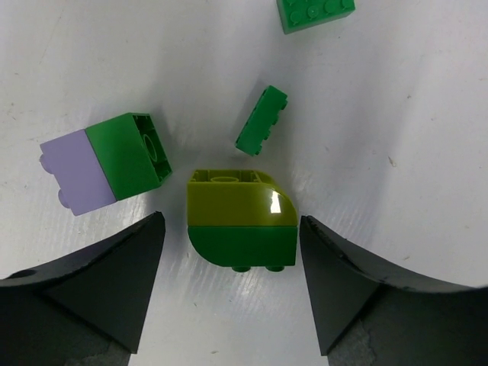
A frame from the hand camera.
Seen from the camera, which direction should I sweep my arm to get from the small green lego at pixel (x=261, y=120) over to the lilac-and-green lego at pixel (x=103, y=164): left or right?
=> left
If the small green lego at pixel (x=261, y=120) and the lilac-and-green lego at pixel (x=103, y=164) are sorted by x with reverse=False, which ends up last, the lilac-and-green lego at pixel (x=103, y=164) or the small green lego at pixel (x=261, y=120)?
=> the small green lego
